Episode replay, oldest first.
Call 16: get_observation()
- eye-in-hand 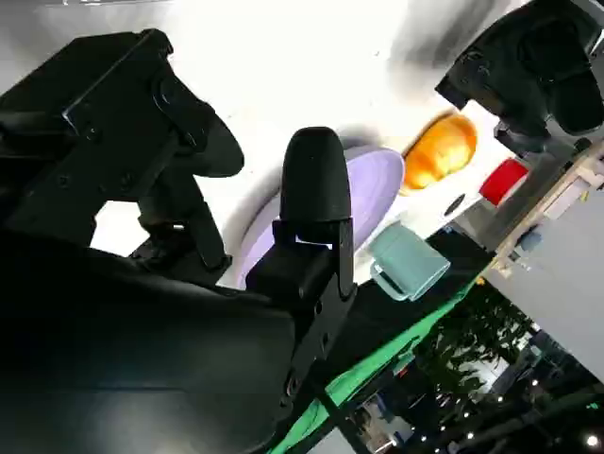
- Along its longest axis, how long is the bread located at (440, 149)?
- 9.7 cm end to end.
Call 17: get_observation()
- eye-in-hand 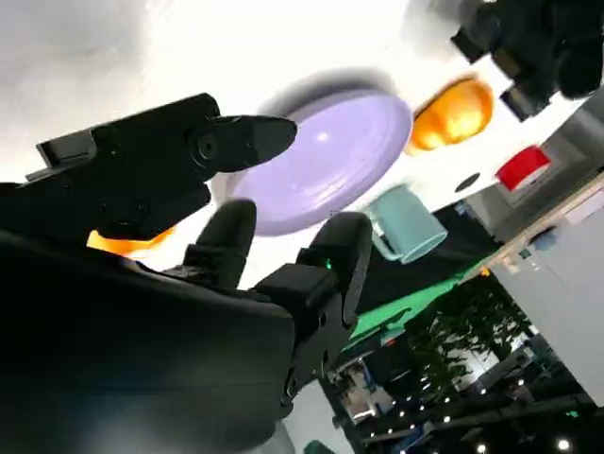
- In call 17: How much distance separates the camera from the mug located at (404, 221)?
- 53.2 cm from the camera.
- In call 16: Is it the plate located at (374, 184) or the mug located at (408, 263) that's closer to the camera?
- the plate
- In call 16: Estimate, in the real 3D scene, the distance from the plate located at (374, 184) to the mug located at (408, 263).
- My estimate is 18.3 cm.
